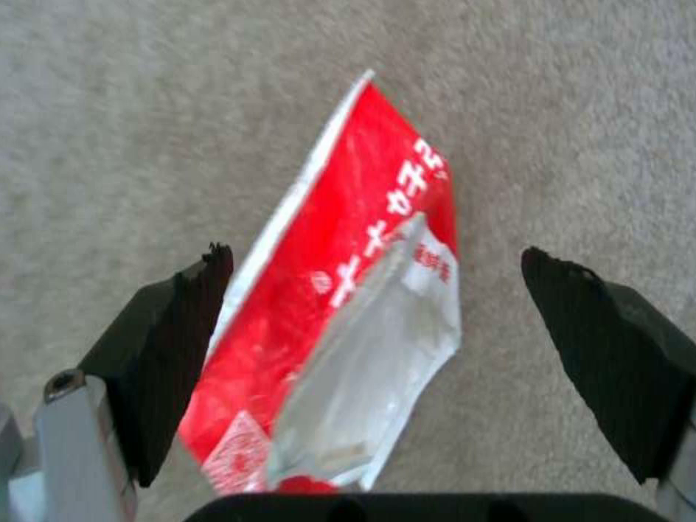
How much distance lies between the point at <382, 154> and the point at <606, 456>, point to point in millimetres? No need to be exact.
152
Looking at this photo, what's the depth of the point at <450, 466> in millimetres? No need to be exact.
171
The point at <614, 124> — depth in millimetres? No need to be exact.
182
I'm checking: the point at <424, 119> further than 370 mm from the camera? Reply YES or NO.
NO
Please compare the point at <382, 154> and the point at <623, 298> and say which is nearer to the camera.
point at <623, 298>
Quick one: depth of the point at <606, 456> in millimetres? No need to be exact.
170
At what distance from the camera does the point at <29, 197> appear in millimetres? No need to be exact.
185
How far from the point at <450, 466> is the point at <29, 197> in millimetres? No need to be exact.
235
